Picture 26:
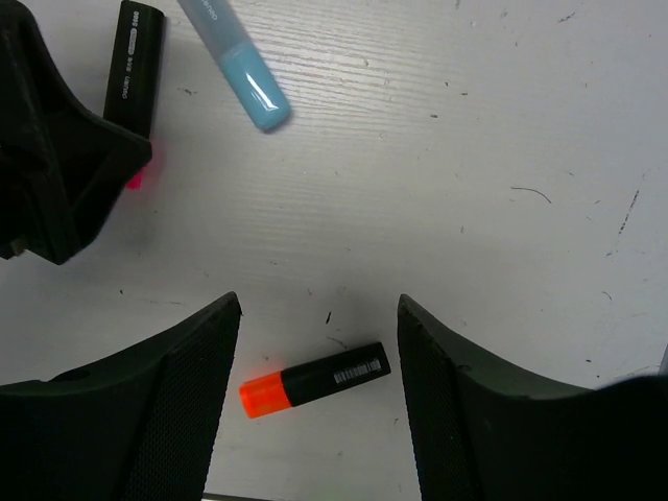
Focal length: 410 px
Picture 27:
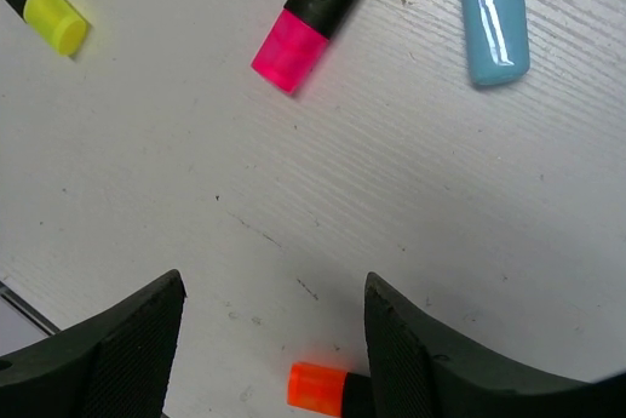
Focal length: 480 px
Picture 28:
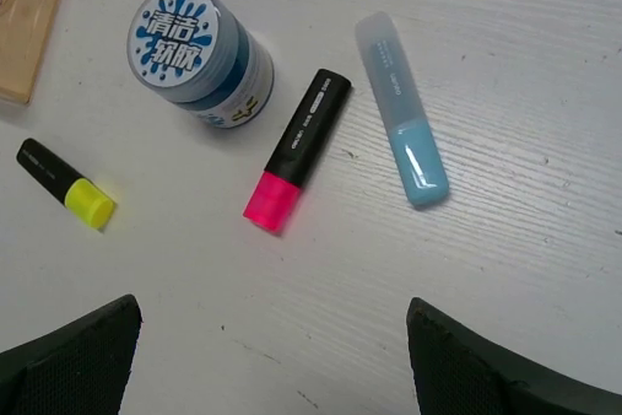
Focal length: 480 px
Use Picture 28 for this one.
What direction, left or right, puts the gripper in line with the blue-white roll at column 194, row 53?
left
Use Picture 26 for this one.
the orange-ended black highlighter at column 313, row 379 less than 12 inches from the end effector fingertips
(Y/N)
Y
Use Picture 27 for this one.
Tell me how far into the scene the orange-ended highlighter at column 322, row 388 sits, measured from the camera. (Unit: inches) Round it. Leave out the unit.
10
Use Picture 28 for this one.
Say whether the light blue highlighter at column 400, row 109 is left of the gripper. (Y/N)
N
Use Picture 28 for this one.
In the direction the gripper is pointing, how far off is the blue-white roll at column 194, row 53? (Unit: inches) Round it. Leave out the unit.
7
